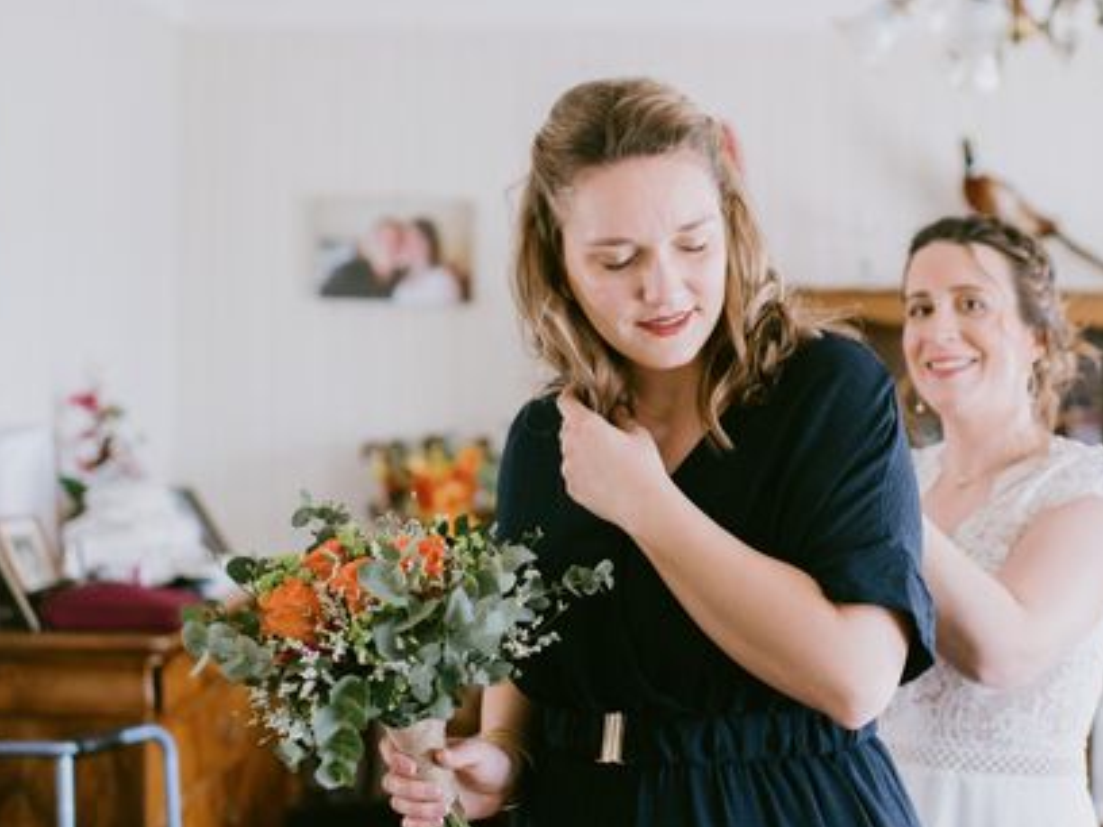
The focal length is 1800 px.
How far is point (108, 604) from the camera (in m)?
3.564
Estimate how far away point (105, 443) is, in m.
4.625
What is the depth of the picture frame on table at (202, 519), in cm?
499.2
